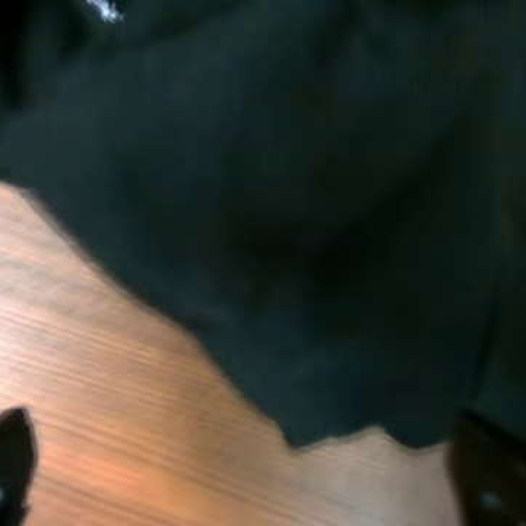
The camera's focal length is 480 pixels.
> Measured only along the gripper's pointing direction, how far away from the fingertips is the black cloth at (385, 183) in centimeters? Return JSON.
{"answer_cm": 7.3}
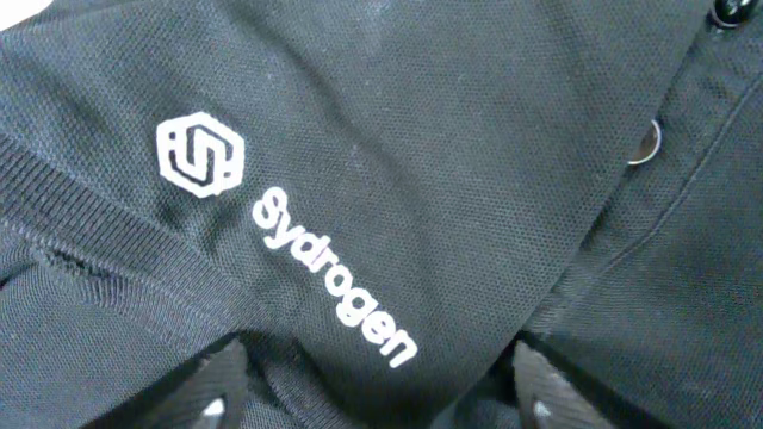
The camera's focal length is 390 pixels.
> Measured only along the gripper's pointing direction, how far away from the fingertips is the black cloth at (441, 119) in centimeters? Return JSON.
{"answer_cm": 2.8}
